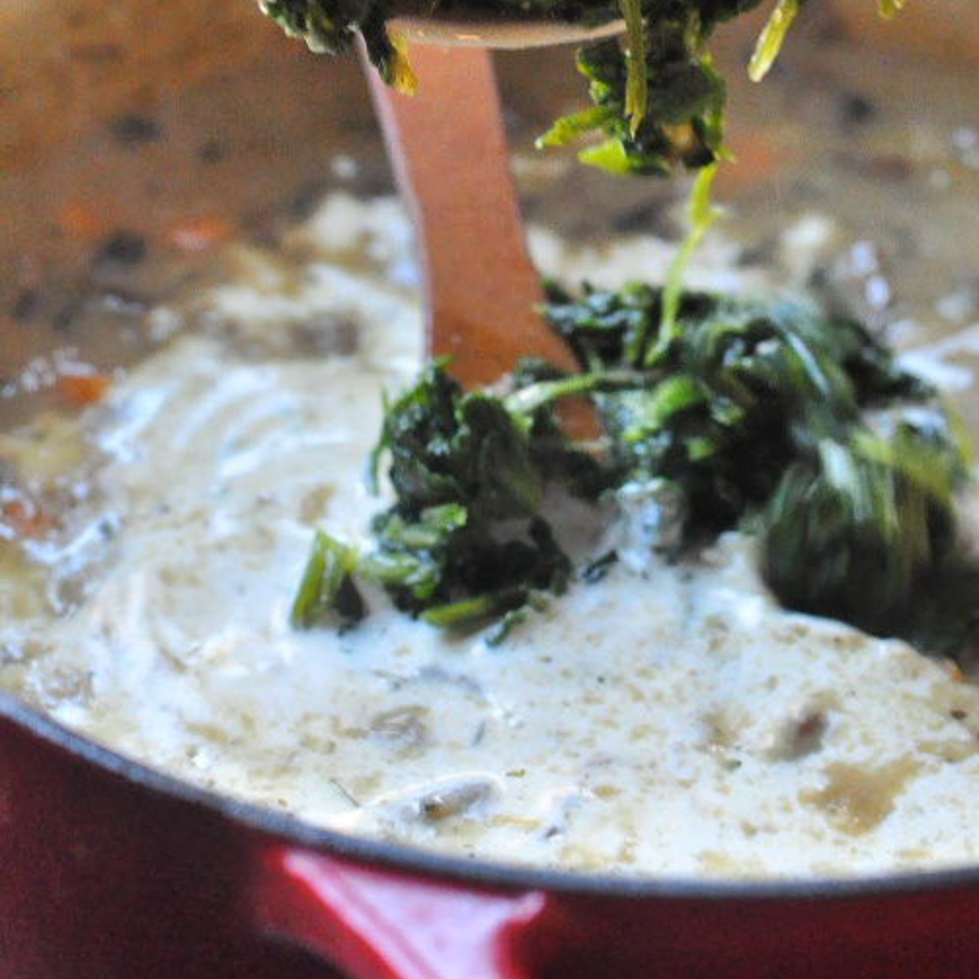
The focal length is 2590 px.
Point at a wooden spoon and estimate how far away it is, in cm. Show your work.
Position in the image: (465, 215)
Edge pixels: (422, 43), (500, 375)
Span in the image = √((500 - 422)² + (375 - 43)²) = 341 px
Physical span ≈ 5.4 cm
Distance from the camera = focal length × physical span / span in the image = 2590 × 5.4 / 341 = 41.0 cm
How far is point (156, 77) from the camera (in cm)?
50.6
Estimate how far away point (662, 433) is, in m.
0.392
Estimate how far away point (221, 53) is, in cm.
51.5
